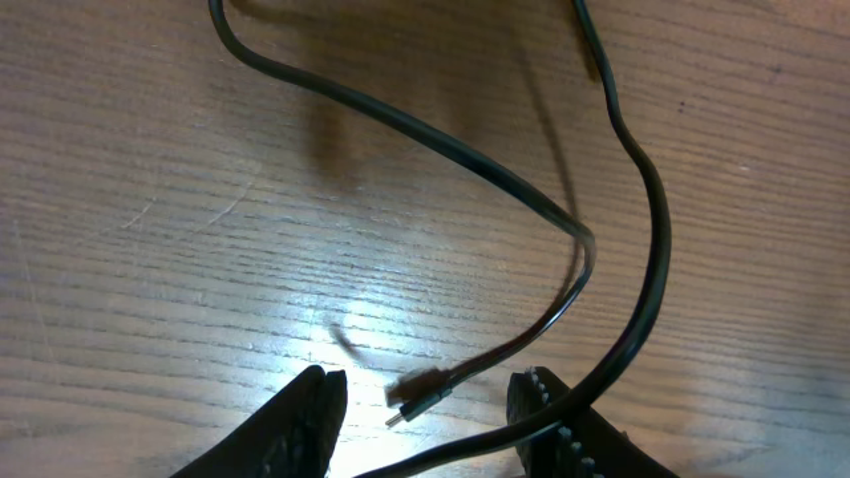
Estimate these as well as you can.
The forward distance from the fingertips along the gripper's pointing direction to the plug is 5.6 centimetres.
